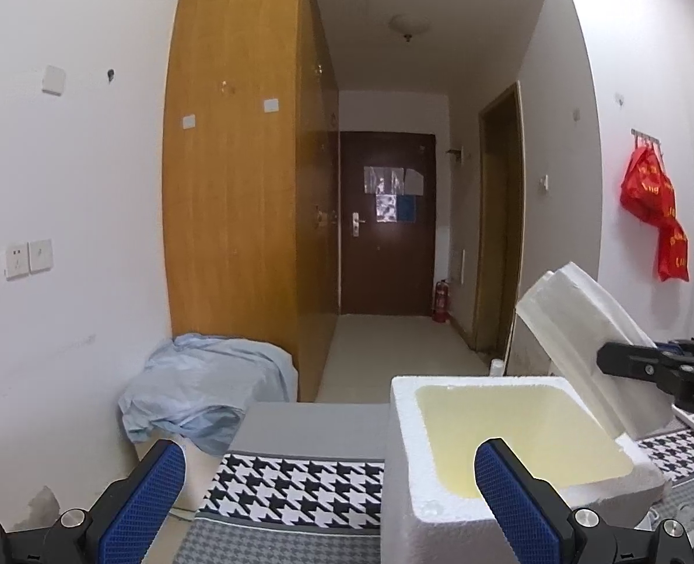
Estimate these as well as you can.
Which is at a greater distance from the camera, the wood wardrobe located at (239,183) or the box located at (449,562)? Farther: the wood wardrobe
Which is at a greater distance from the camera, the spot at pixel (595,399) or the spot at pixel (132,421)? Farther: the spot at pixel (132,421)
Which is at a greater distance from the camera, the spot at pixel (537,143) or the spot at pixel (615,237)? Farther: the spot at pixel (537,143)
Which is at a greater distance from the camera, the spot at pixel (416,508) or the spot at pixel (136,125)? Farther: the spot at pixel (136,125)
